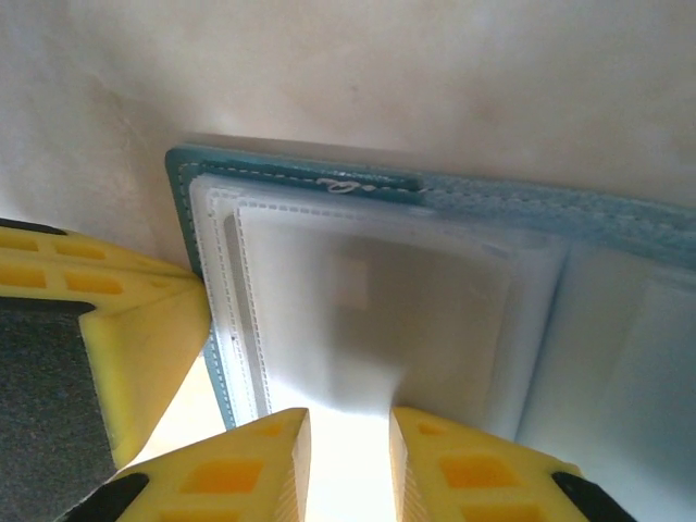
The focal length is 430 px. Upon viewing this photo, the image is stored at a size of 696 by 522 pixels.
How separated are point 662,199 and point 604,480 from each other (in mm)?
58

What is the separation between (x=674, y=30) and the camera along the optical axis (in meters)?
0.053

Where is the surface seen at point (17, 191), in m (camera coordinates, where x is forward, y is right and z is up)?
(0.131, -0.102, 0.023)

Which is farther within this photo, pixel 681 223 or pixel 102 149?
pixel 102 149

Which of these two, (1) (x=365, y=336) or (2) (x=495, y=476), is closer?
(2) (x=495, y=476)

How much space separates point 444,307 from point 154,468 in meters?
0.056

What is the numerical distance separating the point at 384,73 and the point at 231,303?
63 millimetres

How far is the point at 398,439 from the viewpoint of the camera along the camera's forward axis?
79mm

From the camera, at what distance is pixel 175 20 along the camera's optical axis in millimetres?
80

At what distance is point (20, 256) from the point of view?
3.32 inches

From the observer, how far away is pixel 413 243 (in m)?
0.077

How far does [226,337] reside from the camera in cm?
11.0

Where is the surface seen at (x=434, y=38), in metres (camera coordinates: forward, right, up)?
(0.064, 0.013, 0.034)

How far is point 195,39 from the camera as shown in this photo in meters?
0.081

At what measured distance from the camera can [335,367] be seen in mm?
99

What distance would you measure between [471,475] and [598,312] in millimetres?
35

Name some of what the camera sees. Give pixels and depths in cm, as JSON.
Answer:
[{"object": "pale grey credit card", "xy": [413, 294], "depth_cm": 8.2}]

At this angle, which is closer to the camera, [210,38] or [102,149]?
[210,38]
